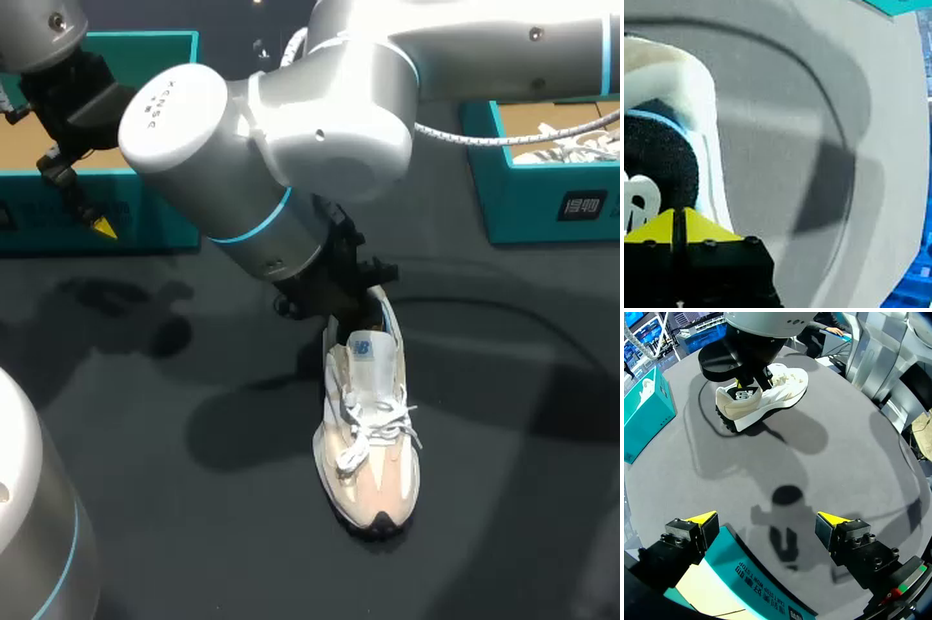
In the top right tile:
Query: Can you tell how much farther the camera is from the spot at pixel column 921, row 114 than from the spot at pixel column 679, row 40 (centimeters)?
Result: 48.9 cm
Query: What depth does the camera see the black insole at column 624, row 180 at (centimeters)?
Result: 10.0 cm
Query: What's the camera's distance to the spot at pixel column 884, row 44 (centimeters)?
Result: 49.2 cm
Query: Is the spot at pixel column 678, row 0 at a shallower depth than the spot at pixel column 667, row 197?
Result: No
Query: So is the spot at pixel column 697, row 16 further from the camera than 47 cm, would you say?
Result: No
Query: Please tell me the depth of the spot at pixel column 769, row 272 as seen from the camera. [centimeters]
Result: 8.1 cm
Query: Give the 3D distance separating the black insole at column 624, row 180 and the spot at pixel column 667, row 197. [centimeters]
Result: 1.8 cm
